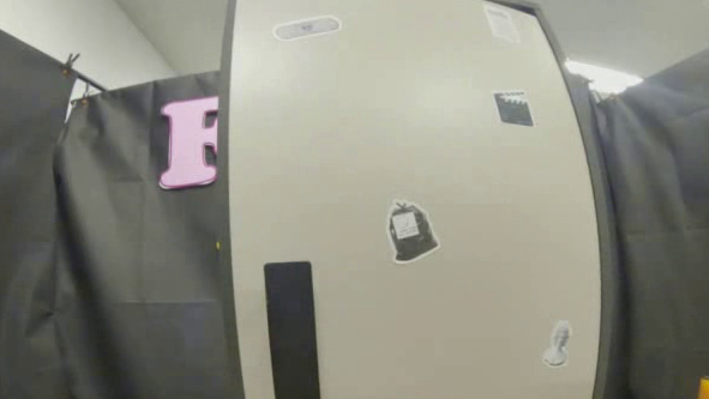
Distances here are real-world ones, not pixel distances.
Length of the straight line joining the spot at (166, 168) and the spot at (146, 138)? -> 151mm
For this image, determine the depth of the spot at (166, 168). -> 1119mm
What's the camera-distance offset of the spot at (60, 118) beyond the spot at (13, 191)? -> 276mm
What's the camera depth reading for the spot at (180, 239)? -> 1033mm
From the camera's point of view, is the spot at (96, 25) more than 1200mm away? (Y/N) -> Y
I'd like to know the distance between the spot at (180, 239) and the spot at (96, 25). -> 2104mm
